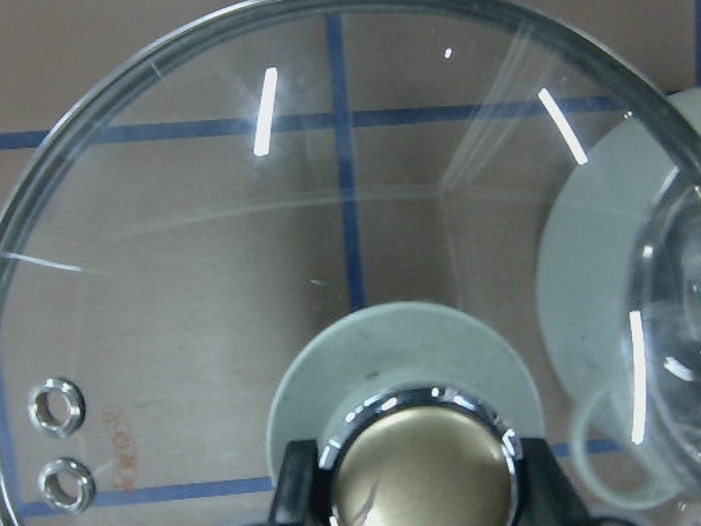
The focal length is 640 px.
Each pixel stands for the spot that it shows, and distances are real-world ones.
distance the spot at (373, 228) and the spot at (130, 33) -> 18.9 cm
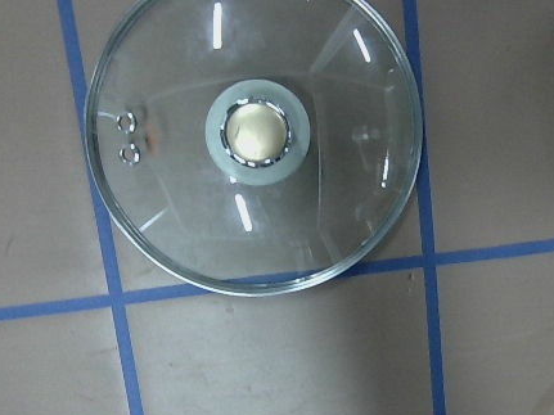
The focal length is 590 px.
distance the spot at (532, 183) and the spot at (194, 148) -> 25.6 cm
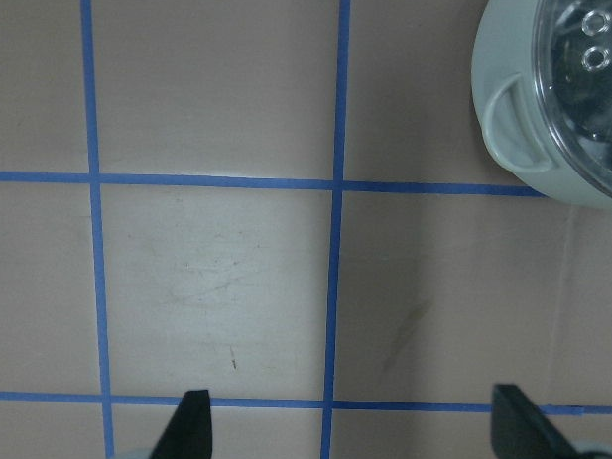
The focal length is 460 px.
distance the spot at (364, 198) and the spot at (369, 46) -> 14.4 cm
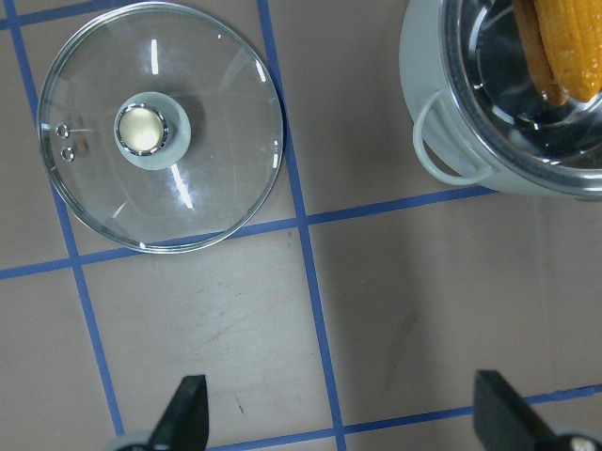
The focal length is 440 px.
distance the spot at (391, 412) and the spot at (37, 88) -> 49.7 cm
